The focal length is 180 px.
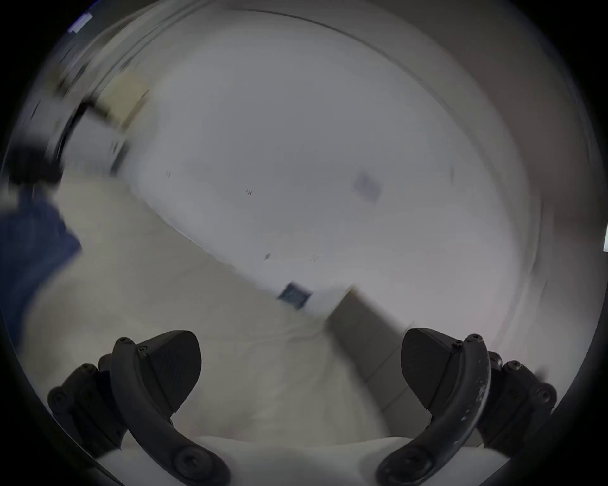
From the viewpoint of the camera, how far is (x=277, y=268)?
1.185 metres

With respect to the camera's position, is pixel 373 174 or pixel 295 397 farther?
pixel 373 174

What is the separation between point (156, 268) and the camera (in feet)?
1.572

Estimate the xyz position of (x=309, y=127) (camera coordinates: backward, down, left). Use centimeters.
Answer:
(-112.4, -83.8, -3.9)

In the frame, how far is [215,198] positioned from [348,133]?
3.489 ft

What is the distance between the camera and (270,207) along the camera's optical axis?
3.752 feet

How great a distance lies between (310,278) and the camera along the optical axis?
1228 millimetres

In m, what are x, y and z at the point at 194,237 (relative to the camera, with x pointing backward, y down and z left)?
(-1.070, -0.043, 0.739)

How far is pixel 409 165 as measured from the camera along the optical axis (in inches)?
50.10

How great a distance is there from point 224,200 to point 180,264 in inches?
23.36

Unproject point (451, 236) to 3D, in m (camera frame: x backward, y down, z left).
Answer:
(-1.419, -0.071, -1.484)

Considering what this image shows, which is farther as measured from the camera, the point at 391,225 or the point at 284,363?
the point at 391,225

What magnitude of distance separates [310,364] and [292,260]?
70.8cm

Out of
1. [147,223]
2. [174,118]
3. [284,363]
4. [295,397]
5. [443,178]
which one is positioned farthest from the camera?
[443,178]

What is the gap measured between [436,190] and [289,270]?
150.4 centimetres

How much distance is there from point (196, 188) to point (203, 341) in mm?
1031

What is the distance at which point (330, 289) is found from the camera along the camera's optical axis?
4.127 feet

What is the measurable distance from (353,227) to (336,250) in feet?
0.672

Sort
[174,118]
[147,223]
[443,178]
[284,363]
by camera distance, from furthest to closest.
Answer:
[443,178] → [174,118] → [147,223] → [284,363]

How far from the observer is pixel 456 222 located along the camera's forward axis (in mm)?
1418

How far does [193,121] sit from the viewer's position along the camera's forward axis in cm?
98.5

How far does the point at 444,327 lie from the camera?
1536 mm

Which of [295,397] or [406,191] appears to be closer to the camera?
[295,397]
